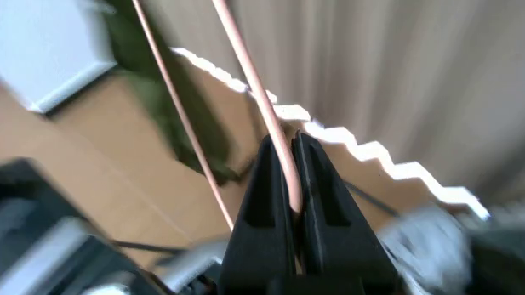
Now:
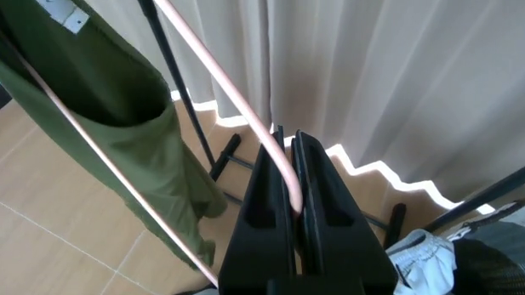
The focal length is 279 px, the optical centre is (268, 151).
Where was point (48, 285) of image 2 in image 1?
[113, 221]
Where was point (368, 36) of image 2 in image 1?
[405, 30]
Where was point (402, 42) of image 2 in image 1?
[436, 36]
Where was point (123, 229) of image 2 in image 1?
[175, 187]
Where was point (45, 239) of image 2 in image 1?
[116, 186]
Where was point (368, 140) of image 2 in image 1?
[405, 139]
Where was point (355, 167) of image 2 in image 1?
[394, 163]
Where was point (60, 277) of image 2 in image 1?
[122, 217]
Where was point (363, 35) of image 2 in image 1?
[400, 29]
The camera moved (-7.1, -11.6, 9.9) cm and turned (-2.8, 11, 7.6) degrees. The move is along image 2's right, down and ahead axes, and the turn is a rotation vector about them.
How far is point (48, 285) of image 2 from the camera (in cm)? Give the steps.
In image 1: (113, 221)
Lens distortion: small
Corrected for the turn = (113, 221) rotated by (2.8, -11, -7.6) degrees = (48, 241)
Shift in y = 241 − 285 = -44 px
Pixels from centre = 241 − 151 = 90 px
Depth = (focal length × move down − pixels from centre × move ahead) ÷ shift = (279 × (-11.6) − 90 × 9.9) ÷ (-44) = (-3236.4 − 891) ÷ (-44) = -4127.4 ÷ (-44) = 93.8 cm
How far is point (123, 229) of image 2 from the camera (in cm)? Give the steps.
In image 1: (175, 187)
Lens distortion: small
Corrected for the turn = (175, 187) rotated by (2.8, -11, -7.6) degrees = (117, 192)
Shift in y = 192 − 229 = -37 px
Pixels from centre = 192 − 151 = 41 px
Depth = (focal length × move down − pixels from centre × move ahead) ÷ shift = (279 × (-11.6) − 41 × 9.9) ÷ (-37) = (-3236.4 − 405.9) ÷ (-37) = -3642.3 ÷ (-37) = 98.4 cm
